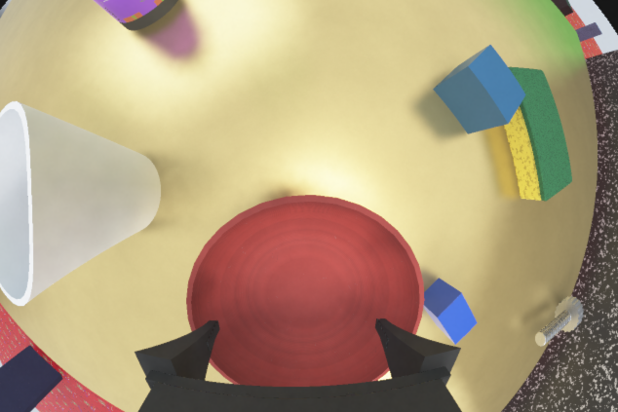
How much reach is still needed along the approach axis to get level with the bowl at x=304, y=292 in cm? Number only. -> 3.5
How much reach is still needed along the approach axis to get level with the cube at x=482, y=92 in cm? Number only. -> 0.7
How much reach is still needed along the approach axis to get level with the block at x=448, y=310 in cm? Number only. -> 0.8
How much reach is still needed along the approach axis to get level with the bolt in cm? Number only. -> 1.1
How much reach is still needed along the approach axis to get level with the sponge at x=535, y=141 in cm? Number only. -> 1.4
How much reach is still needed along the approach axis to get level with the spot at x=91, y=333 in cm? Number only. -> 3.3
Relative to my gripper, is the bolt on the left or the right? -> right
